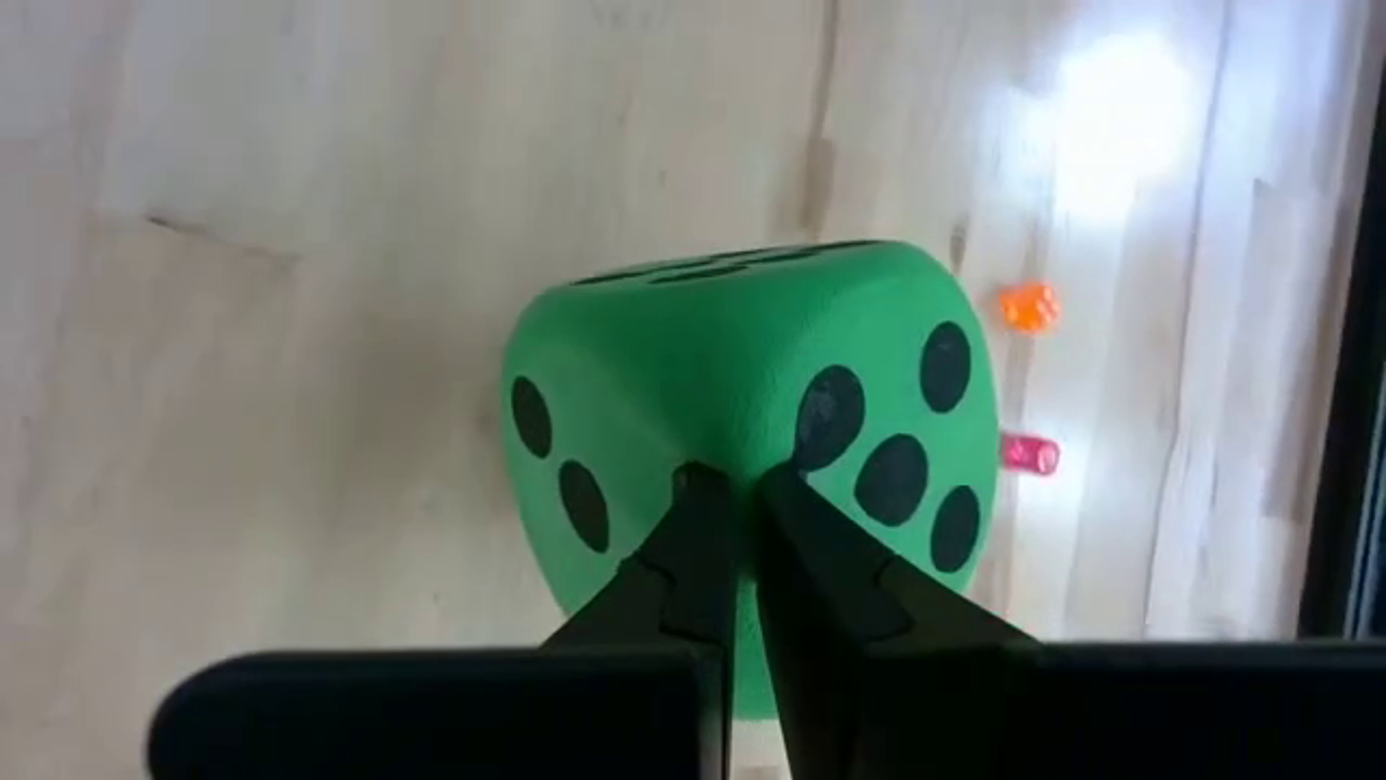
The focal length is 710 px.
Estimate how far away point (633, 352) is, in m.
0.113
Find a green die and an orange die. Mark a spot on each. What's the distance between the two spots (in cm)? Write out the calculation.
Green die: at (739, 360), depth ~ 10.3 cm
Orange die: at (1027, 302), depth ~ 27.7 cm
Difference across the image ~ 12.9 cm
Depth difference = 27.7 - 10.3 = 17.4 cm
Total distance = sqrt(difference across the image**2 + depth difference**2) = sqrt(12.9**2 + 17.4**2) = 21.7 cm
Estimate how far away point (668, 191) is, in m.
0.223
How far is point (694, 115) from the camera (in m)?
0.225
